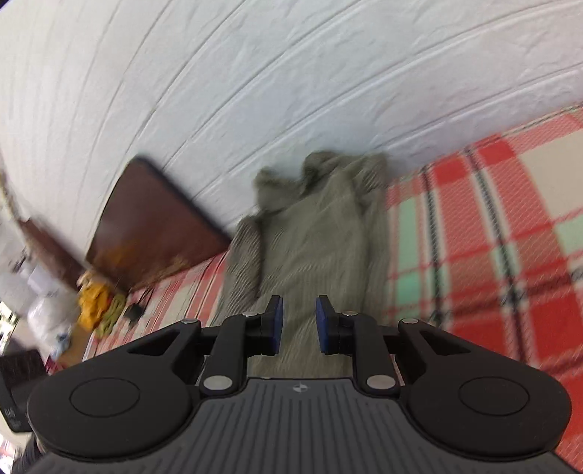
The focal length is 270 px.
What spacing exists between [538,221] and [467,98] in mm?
159

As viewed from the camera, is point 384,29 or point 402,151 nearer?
point 384,29

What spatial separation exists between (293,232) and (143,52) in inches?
12.42

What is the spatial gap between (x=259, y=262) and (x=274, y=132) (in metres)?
0.159

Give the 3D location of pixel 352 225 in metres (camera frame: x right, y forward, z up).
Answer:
(0.049, 0.224, 0.010)

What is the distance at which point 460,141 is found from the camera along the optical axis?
10.01 inches

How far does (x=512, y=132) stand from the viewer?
0.183 metres

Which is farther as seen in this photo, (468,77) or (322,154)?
(322,154)

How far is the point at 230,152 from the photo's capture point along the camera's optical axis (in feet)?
1.189

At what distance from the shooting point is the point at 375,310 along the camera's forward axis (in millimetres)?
178

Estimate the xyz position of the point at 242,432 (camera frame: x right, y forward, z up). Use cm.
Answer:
(-1.0, 4.5, -3.9)

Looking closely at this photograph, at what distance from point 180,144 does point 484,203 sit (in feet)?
1.268

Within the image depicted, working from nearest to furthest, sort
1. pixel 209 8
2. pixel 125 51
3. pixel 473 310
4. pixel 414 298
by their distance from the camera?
pixel 473 310, pixel 414 298, pixel 209 8, pixel 125 51

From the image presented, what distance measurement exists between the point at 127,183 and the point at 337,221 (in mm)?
419

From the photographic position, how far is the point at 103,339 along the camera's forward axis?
2.855 feet

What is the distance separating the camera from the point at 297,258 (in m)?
0.248

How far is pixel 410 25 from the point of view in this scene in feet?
0.612

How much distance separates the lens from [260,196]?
372 mm

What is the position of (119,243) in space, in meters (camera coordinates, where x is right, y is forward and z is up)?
(-0.467, 0.656, -0.018)

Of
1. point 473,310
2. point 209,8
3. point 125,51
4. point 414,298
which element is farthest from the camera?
point 125,51

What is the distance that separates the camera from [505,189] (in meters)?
0.163

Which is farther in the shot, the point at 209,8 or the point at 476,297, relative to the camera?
the point at 209,8

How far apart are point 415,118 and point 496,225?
15.5 centimetres
